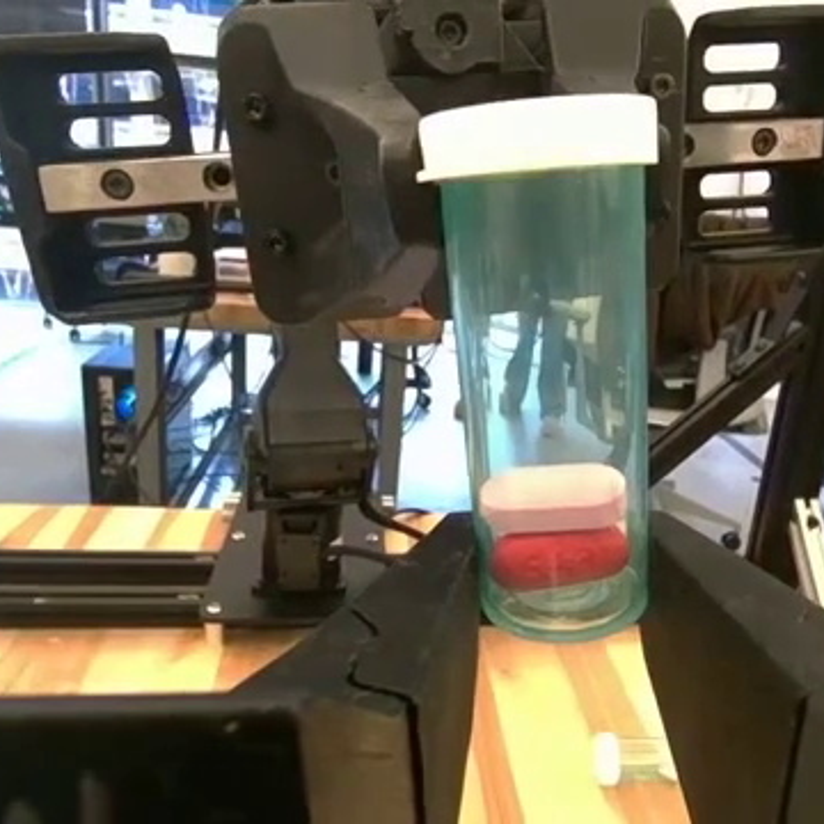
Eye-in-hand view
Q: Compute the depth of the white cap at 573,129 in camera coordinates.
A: ~3.2 inches
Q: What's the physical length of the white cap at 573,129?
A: ~1.1 inches
